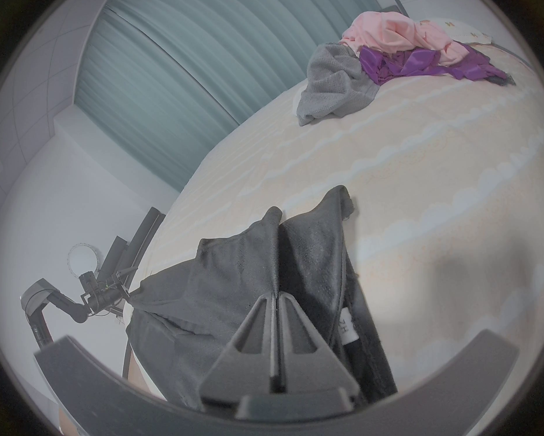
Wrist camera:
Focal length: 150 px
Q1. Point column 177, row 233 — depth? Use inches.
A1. 16.3 in.

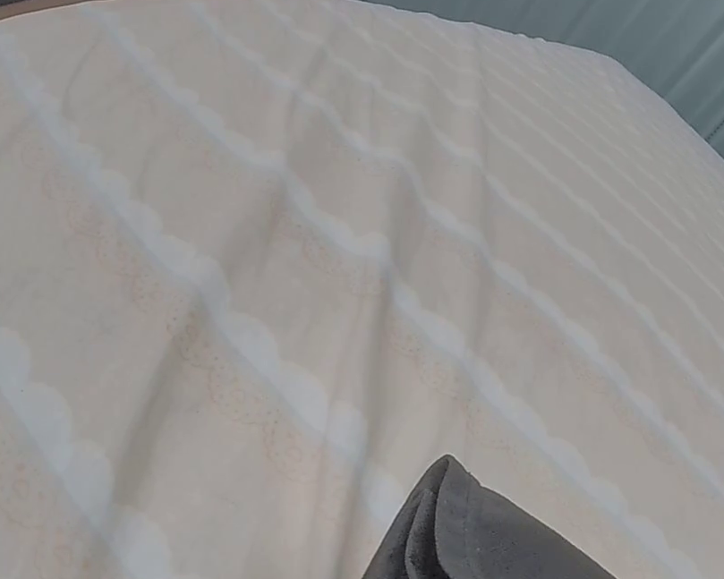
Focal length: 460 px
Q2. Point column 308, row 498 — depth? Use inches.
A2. 5.9 in.

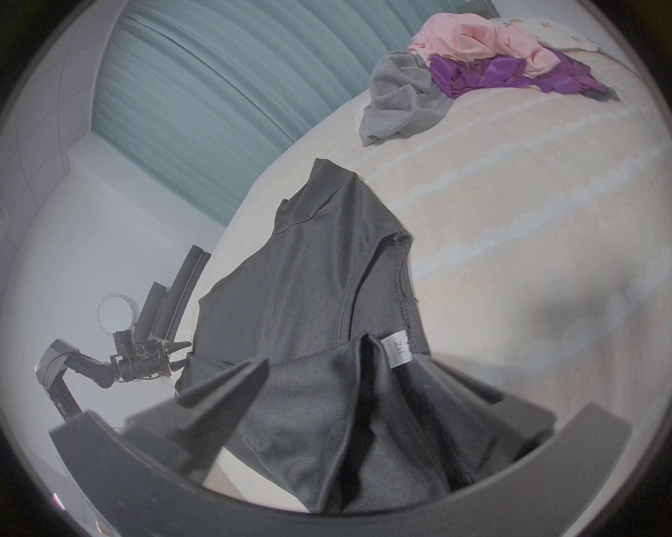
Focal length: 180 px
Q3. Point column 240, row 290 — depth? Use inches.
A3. 12.3 in.

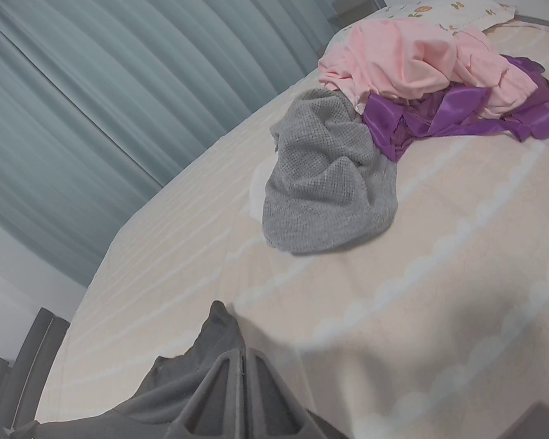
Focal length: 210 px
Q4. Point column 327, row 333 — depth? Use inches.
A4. 6.1 in.

